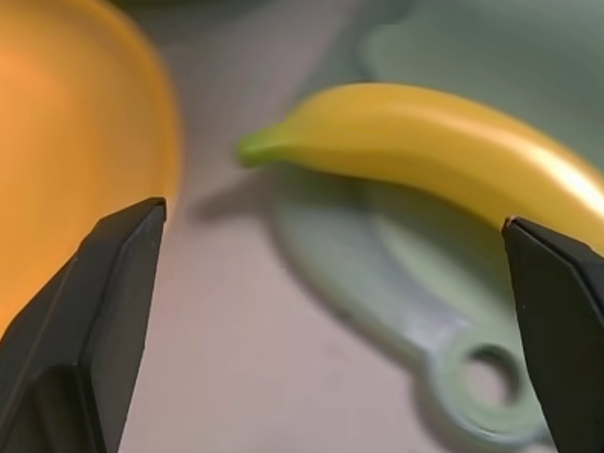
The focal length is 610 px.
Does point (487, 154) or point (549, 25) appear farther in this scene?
point (549, 25)

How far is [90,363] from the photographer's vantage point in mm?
79

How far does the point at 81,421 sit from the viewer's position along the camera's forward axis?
0.274ft

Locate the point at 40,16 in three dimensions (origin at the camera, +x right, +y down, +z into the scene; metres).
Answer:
(-0.105, -0.085, 0.235)

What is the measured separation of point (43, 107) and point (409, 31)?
0.15m

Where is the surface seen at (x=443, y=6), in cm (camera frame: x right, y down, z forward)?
(6.2, -9.7, 26.2)

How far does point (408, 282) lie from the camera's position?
0.645 ft

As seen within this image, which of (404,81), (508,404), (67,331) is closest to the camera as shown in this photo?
(67,331)

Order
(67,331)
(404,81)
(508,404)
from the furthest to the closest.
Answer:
(404,81) > (508,404) > (67,331)

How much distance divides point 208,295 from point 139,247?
90mm

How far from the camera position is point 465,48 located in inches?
9.88

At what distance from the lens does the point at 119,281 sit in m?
0.09

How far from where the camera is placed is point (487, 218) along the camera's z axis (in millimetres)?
195

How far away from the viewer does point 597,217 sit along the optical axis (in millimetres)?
179

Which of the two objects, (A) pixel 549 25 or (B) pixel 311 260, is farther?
(A) pixel 549 25

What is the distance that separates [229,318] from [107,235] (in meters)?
0.09

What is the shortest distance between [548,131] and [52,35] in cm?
19.8

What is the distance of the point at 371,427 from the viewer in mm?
179

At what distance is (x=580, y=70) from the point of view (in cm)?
24.7

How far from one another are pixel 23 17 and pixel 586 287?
23.1 centimetres

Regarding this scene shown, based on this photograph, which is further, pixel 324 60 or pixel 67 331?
pixel 324 60

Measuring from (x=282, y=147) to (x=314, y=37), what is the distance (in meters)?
0.08

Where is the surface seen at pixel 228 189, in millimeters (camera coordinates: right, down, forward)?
(-26, -13, 213)
